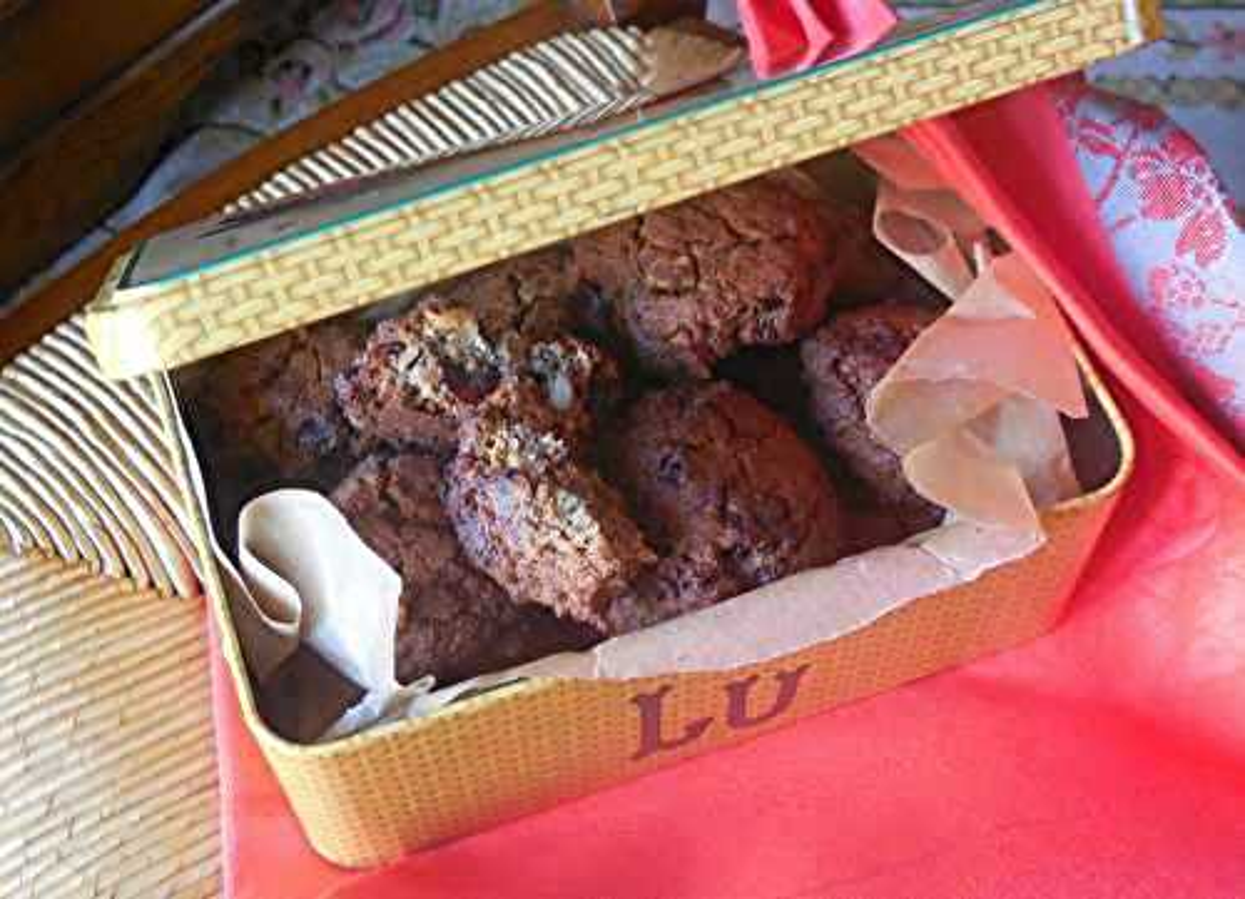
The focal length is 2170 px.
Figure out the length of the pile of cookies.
roughly 16.8 centimeters

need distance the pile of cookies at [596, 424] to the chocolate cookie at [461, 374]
roughly 3.5 centimeters

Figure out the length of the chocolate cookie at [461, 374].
roughly 6.4 centimeters

